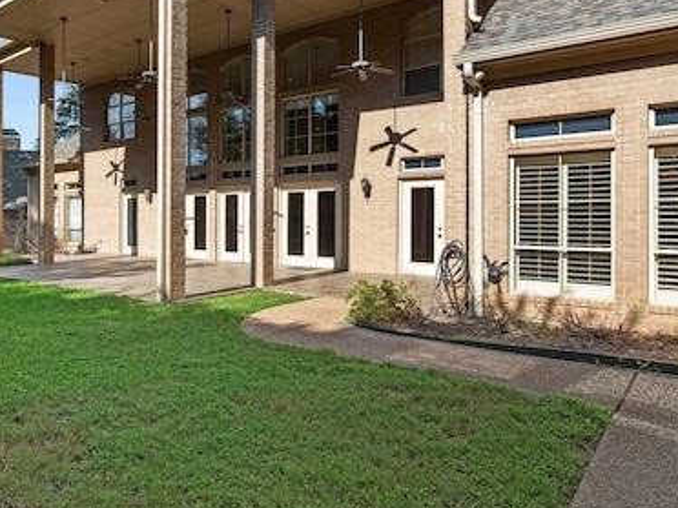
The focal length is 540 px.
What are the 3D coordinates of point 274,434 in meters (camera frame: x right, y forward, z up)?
(-0.43, 3.51, -1.15)

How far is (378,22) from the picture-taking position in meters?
12.2

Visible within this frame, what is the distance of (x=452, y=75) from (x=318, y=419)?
585 cm

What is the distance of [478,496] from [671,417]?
213cm

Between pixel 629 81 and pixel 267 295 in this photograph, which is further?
pixel 267 295

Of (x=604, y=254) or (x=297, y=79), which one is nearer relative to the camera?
(x=604, y=254)

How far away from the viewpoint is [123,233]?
58.4 ft

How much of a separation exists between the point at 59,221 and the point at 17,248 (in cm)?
216

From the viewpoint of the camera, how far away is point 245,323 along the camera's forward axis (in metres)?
7.12

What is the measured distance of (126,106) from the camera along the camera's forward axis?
17.9 metres

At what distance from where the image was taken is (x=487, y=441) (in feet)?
11.6

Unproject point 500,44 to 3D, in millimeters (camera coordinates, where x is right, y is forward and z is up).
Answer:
(2162, 7486, 2878)

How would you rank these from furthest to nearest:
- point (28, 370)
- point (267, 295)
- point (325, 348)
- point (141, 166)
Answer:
point (141, 166) > point (267, 295) > point (325, 348) > point (28, 370)

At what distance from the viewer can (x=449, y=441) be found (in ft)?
11.6

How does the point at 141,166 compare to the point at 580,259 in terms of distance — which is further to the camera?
the point at 141,166

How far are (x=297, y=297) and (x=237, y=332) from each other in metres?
2.61

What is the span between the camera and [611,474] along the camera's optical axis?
3255 millimetres

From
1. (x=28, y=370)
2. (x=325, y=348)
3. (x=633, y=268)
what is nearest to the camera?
(x=28, y=370)

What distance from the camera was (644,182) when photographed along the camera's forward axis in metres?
6.87

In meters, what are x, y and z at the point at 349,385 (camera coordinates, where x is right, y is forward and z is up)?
(0.06, 4.62, -1.08)

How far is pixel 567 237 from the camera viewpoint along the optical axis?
7.49 meters

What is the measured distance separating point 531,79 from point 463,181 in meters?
1.60

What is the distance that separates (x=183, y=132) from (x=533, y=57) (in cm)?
515
